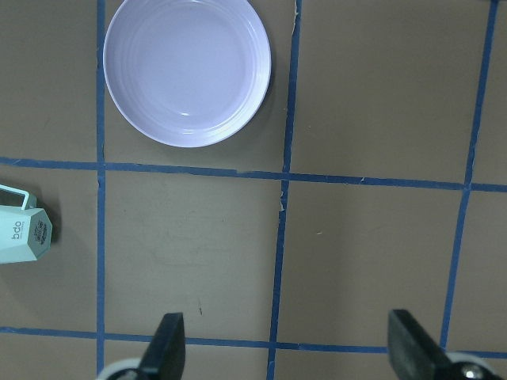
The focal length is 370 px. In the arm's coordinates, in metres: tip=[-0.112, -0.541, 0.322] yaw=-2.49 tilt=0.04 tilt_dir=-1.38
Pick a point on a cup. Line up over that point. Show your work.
Cup: at (17, 233)
Spot straight below the gripper: (262, 215)
Error right in the picture ≈ -0.290 m
Error up in the picture ≈ -0.008 m
Picture right, in the arm's axes = (cos(yaw), sin(yaw)) = (cos(-2.49), sin(-2.49)) = (-0.795, -0.606)
Picture up, in the arm's axes = (-sin(yaw), cos(yaw)) = (0.606, -0.795)
Move = error right × picture right + error up × picture up = -0.290 × (-0.795, -0.606) + (-0.008) × (0.606, -0.795) = (0.226, 0.182) m
Target = tip + move = (-0.112, -0.541) + (0.226, 0.182) = (0.114, -0.359) m
Length of the move = √(0.226² + 0.182²) = 0.290 m
Lined up already (within 0.02 m)? 0.290 ≥ 0.02, so no
